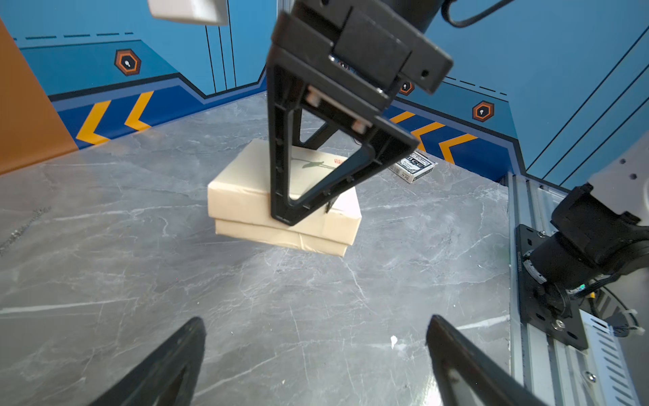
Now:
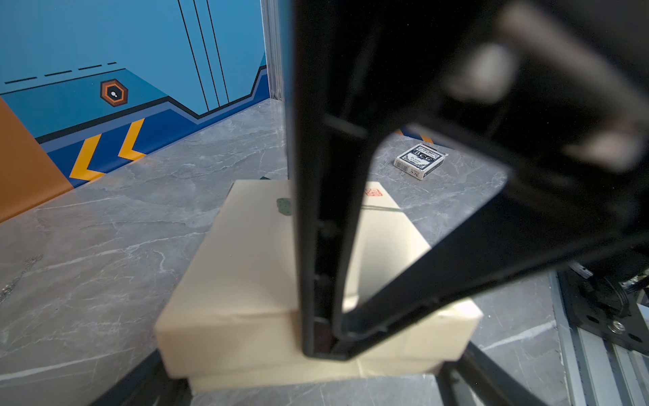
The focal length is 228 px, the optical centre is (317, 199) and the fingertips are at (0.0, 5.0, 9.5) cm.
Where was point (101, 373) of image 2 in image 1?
[106, 315]
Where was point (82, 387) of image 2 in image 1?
[88, 326]
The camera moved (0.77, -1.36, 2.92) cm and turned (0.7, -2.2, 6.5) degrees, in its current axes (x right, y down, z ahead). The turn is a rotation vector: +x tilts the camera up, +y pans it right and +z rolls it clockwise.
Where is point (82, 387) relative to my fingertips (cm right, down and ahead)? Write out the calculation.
Same point in image 1: (88, 326)
Lens distortion: small
With the camera's turn undone = (88, 326) rotated by (-0.7, 2.2, -6.5) degrees = (119, 349)
Parallax in y = 349 − 387 = -38 px
Pixels from centre = 349 − 199 = 150 px
Depth = (focal length × move down − pixels from centre × move ahead) ÷ parallax = (228 × (-1.36) − 150 × 2.92) ÷ (-38) = (-310.08 − 438) ÷ (-38) = -748.08 ÷ (-38) = 19.7 cm
Right of the camera ≈ -20.4 cm
Down from the camera ≈ 15.4 cm
Offset = (right, down, depth) − fingertips = (-20.4, 15.4, 19.7) − (0.0, 5.0, 9.5) = (-20.4, 10.4, 10.2) cm
Between the fingers? no
